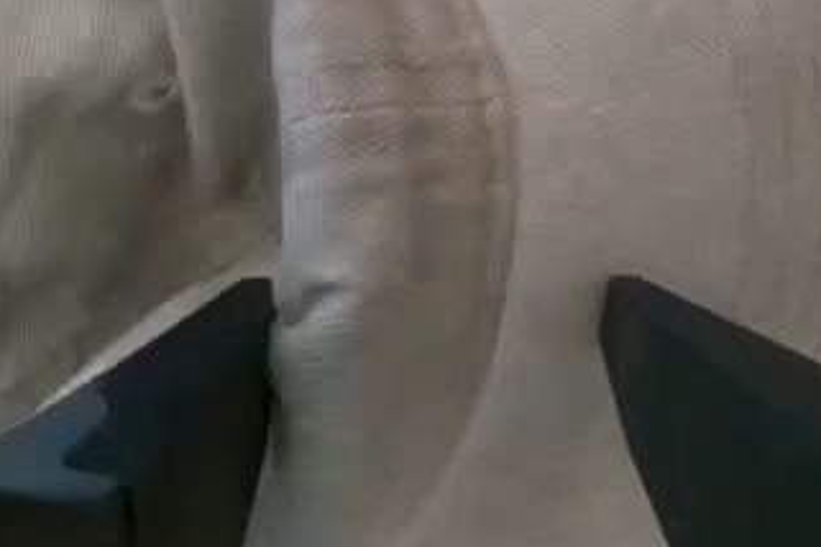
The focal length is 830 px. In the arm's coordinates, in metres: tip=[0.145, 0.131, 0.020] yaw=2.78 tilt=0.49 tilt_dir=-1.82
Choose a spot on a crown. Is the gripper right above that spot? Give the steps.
Crown: at (364, 195)
Spot straight below the gripper: (446, 320)
Error right in the image ≈ -0.010 m
Error up in the image ≈ 0.014 m
Image right, in the arm's axes = (cos(yaw), sin(yaw)) = (cos(2.78), sin(2.78)) = (-0.935, 0.354)
Image up, in the arm's axes = (-sin(yaw), cos(yaw)) = (-0.354, -0.935)
Move = error right × image right + error up × image up = -0.010 × (-0.935, 0.354) + 0.014 × (-0.354, -0.935) = (0.004, -0.017) m
Target = tip + move = (0.145, 0.131) + (0.004, -0.017) = (0.149, 0.114) m
Length of the move = √(0.004² + (-0.017)²) = 0.017 m
Lined up (within 0.02 m)? 0.017 < 0.02, so yes
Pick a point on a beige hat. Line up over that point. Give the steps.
Beige hat: at (390, 67)
Spot straight below the gripper: (446, 320)
Error right in the image ≈ -0.007 m
Error up in the image ≈ 0.029 m
Image right, in the arm's axes = (cos(yaw), sin(yaw)) = (cos(2.78), sin(2.78)) = (-0.935, 0.354)
Image up, in the arm's axes = (-sin(yaw), cos(yaw)) = (-0.354, -0.935)
Move = error right × image right + error up × image up = -0.007 × (-0.935, 0.354) + 0.029 × (-0.354, -0.935) = (-0.004, -0.030) m
Target = tip + move = (0.145, 0.131) + (-0.004, -0.030) = (0.141, 0.101) m
Length of the move = √((-0.004)² + (-0.030)²) = 0.030 m
Already lined up (within 0.02 m)? 0.030 ≥ 0.02, so no
